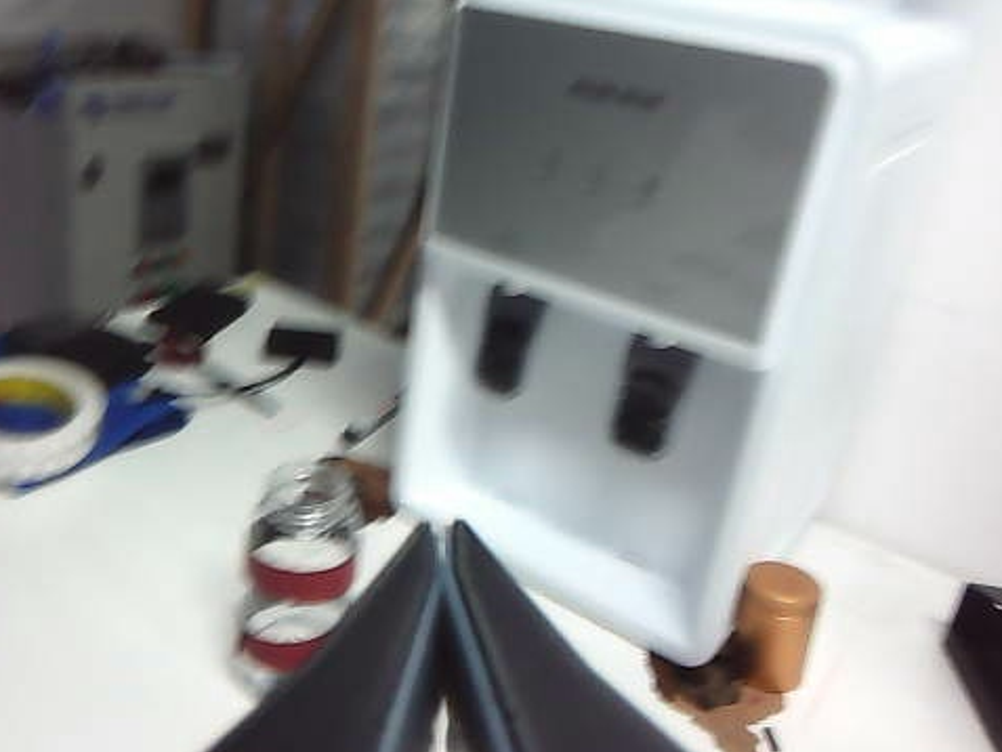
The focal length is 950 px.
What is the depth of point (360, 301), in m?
2.625
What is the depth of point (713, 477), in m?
0.587
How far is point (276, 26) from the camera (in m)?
2.391
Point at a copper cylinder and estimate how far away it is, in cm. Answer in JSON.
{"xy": [778, 603], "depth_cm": 58.6}
